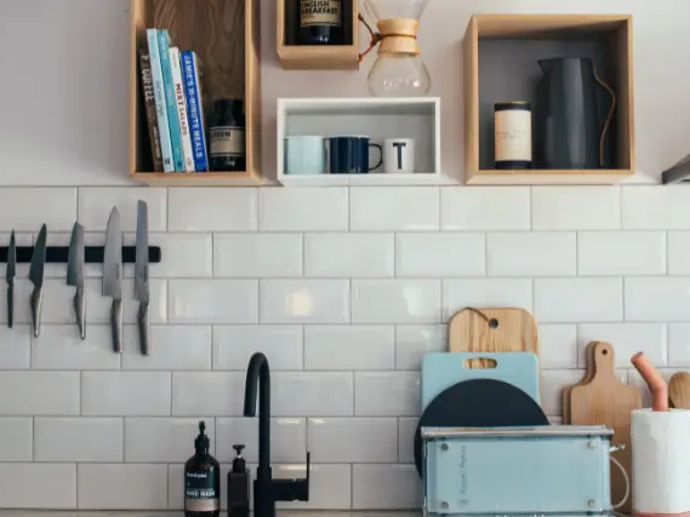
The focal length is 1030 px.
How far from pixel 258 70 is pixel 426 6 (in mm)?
407

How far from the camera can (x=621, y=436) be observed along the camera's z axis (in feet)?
7.37

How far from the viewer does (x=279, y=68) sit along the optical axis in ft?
7.73

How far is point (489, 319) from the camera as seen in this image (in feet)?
7.49

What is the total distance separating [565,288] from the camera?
2310mm

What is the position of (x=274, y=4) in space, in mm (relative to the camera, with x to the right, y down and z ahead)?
(-160, -581, 2349)

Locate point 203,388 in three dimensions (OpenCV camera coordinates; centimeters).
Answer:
(-32, 29, 232)

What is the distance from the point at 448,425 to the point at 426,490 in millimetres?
264

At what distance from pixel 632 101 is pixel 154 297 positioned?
3.71 feet

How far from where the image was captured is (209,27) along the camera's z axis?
2.36m

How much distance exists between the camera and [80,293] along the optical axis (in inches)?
90.9

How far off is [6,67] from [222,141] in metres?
0.59

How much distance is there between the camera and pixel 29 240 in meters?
2.36

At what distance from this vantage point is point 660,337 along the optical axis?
230 centimetres

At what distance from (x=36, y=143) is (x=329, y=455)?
3.20ft

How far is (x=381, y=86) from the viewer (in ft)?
7.22

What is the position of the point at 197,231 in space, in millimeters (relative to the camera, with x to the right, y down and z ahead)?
(-337, -61, 2346)

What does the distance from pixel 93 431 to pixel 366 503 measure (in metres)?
0.63
